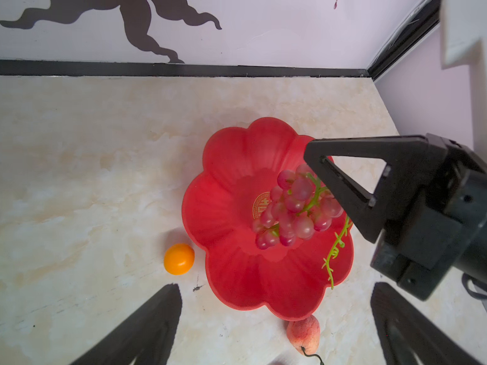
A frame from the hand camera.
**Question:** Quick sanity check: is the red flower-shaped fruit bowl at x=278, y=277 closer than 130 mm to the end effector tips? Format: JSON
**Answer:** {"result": false}

